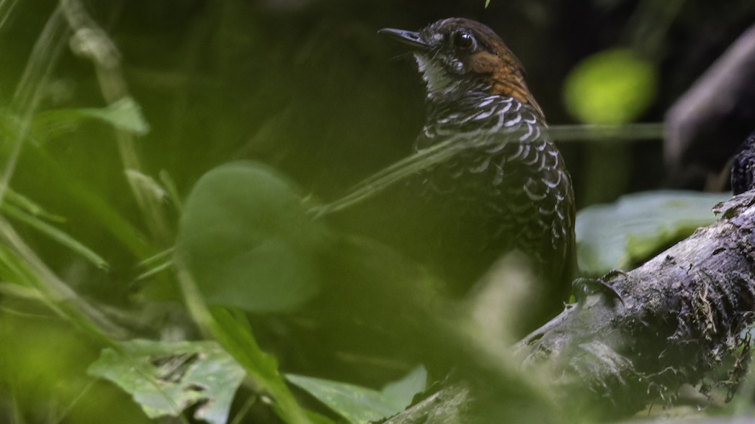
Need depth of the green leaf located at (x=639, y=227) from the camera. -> 422 mm.
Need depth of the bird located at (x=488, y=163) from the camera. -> 329 mm.
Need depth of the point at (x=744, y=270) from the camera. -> 377 mm.
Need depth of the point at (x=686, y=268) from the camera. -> 375 mm.
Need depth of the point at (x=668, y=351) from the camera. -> 360 mm.
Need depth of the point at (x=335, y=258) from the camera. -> 275 mm.
